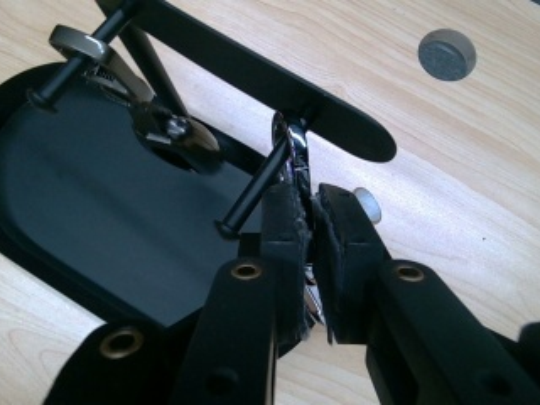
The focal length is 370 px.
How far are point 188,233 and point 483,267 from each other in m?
0.23

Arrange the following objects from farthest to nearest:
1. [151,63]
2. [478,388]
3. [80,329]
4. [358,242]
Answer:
[80,329] > [151,63] > [358,242] > [478,388]

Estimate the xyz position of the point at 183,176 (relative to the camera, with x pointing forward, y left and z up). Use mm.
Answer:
(293, 69, 21)

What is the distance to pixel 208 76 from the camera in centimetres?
31.0

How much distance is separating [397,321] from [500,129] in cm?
30.1

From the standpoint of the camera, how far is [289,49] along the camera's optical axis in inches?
12.38

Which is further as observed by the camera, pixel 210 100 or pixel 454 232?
pixel 210 100

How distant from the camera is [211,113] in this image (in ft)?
1.00

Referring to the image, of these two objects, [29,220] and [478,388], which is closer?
[478,388]

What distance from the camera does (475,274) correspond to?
0.913 feet

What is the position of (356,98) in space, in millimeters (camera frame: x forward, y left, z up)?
(306, -73, 87)

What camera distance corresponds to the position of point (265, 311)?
0.06m

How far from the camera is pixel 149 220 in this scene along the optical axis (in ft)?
0.94

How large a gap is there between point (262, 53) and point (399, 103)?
0.405 feet

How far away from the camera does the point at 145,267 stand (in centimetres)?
28.2

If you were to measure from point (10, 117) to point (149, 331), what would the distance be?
1.053 ft

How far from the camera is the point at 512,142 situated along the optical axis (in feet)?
0.97
